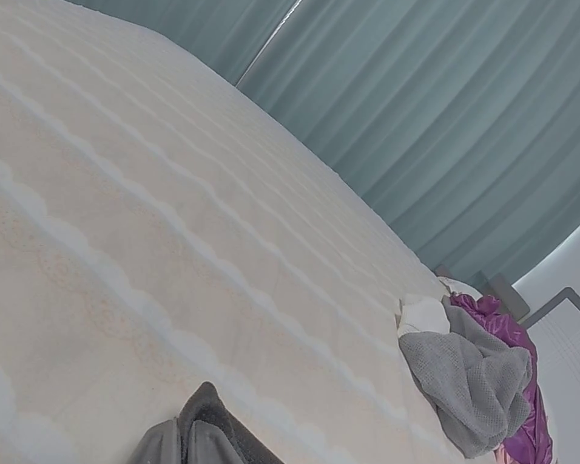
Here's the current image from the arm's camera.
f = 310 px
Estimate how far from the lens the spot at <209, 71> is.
105.9 cm

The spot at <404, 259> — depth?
90.5 cm

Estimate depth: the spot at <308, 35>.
132.3 cm

